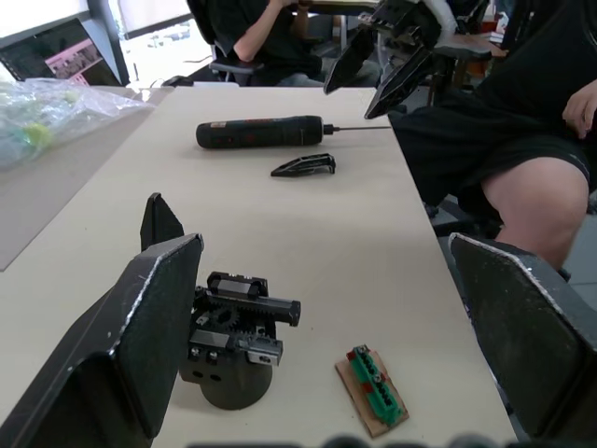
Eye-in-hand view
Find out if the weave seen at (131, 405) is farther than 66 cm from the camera I'd need a view that shows the weave, and this one doesn't.
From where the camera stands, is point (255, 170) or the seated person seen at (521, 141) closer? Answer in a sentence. It's point (255, 170).
